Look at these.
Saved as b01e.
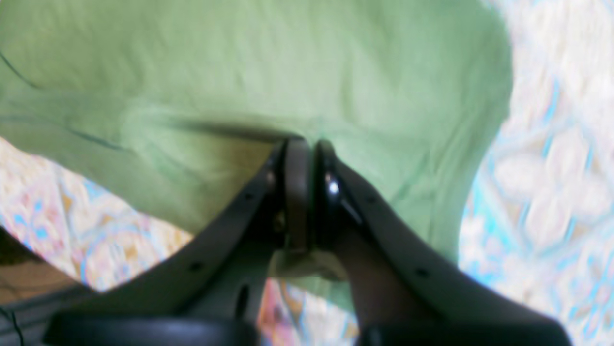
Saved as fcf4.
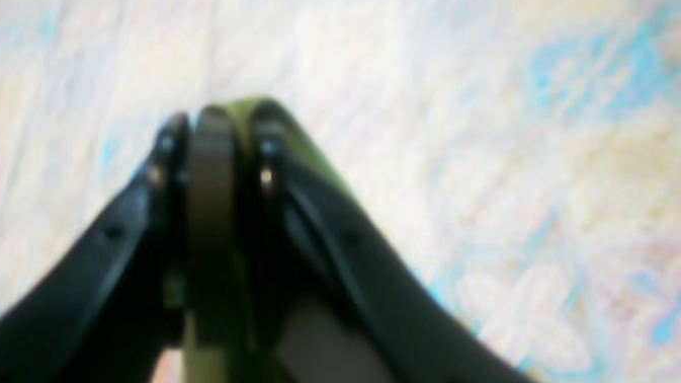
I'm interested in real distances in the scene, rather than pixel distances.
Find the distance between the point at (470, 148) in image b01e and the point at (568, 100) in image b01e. 8 cm
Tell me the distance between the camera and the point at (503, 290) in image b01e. 19 cm
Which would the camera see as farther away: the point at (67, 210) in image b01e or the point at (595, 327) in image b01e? the point at (67, 210) in image b01e
